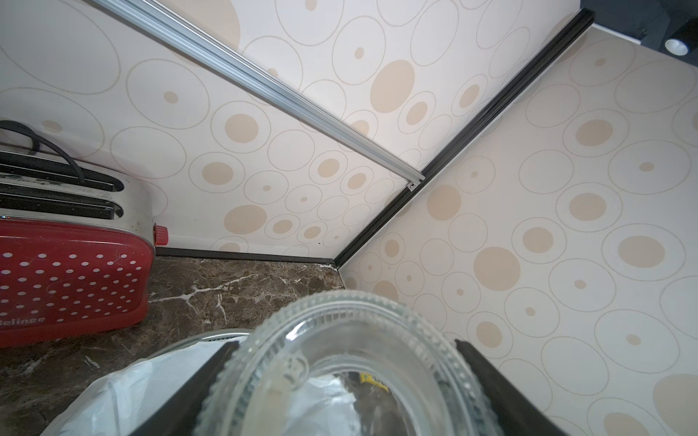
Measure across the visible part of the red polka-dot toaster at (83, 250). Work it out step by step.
True size ≈ 24.3 cm
Opposite edges: (83, 163), (83, 334)
Apparent size = 334 - 163 = 171 px
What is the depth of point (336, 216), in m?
0.786
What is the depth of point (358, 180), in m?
0.701
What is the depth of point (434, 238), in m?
0.757
